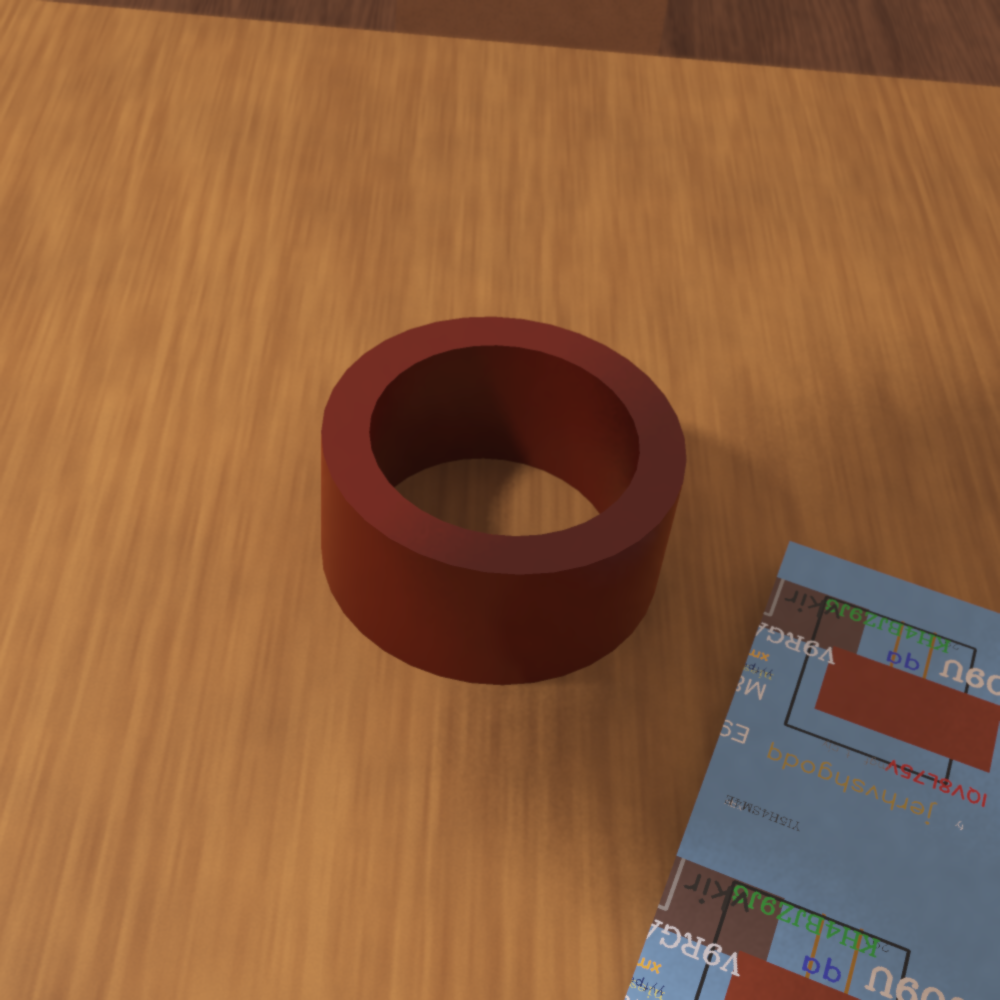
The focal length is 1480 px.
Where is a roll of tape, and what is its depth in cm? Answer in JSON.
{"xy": [479, 579], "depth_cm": 38.0}
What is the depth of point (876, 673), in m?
0.412
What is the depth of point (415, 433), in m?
0.453
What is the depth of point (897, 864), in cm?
37.0
